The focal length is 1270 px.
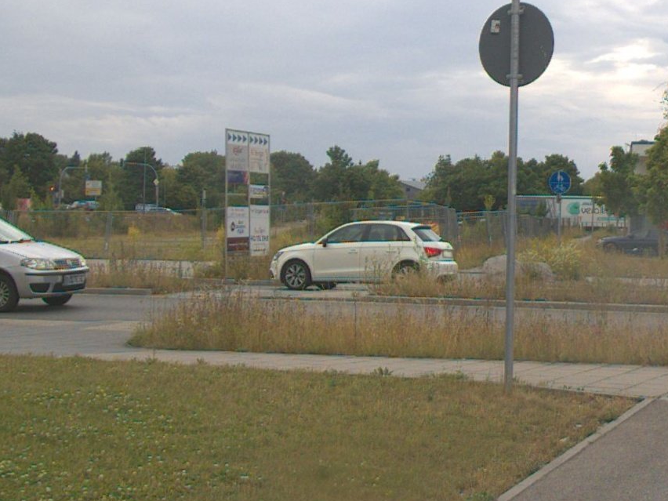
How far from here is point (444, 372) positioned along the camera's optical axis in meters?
11.1

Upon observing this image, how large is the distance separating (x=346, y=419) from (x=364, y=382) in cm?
147

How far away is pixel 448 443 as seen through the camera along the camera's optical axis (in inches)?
304

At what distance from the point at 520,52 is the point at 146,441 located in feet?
12.2

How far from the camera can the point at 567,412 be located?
8761 mm

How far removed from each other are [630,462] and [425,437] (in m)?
1.32

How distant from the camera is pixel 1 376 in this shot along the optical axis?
9946 mm

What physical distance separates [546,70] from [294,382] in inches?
116

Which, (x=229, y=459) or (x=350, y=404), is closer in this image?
(x=229, y=459)

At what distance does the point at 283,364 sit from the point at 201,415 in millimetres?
3393

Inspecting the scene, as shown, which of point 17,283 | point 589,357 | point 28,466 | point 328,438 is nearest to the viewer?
point 28,466

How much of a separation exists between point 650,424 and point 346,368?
13.0ft

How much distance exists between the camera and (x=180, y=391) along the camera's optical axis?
9338 millimetres

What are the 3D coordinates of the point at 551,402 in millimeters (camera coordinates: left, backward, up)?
(-1553, -9025, -1043)

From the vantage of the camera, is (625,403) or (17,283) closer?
(625,403)

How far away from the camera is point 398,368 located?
11611 mm

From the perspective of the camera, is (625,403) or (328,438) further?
(625,403)

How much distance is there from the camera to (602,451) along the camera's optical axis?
738 centimetres

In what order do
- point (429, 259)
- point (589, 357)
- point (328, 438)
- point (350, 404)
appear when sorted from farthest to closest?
point (429, 259)
point (589, 357)
point (350, 404)
point (328, 438)

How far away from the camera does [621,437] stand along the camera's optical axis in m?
7.74

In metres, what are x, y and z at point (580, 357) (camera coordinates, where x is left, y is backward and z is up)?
(-2.44, -12.44, -1.02)

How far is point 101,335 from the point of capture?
1611 cm

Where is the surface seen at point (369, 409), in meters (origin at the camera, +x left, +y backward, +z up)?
(-0.25, -8.78, -1.04)
